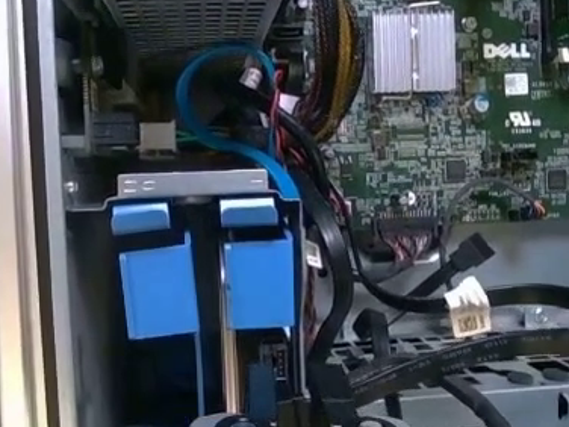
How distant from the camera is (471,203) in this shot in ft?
1.08

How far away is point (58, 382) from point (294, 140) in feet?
0.42

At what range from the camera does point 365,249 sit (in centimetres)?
32.1

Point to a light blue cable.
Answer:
(183,96)

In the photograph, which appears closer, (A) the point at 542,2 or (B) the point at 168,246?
(B) the point at 168,246

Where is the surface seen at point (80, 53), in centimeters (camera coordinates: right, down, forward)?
(-6.4, -5.0, 18.2)

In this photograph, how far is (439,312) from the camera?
313 mm

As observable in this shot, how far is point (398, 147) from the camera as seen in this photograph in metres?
0.32

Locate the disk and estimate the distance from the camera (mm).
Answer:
(259, 285), 178 mm

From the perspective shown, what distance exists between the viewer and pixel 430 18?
1.020 feet

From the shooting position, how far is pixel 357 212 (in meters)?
0.32

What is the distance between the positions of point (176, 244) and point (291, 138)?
82mm

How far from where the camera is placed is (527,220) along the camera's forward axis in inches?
12.95

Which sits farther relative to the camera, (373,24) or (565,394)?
(373,24)

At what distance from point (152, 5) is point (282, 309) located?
98 millimetres

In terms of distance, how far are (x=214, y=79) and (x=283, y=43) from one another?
0.07 metres

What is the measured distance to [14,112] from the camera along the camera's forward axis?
31.2 centimetres

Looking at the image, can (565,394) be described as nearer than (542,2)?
Yes

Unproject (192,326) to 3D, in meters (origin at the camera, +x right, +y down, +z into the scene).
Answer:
(-0.027, 0.033, 0.177)
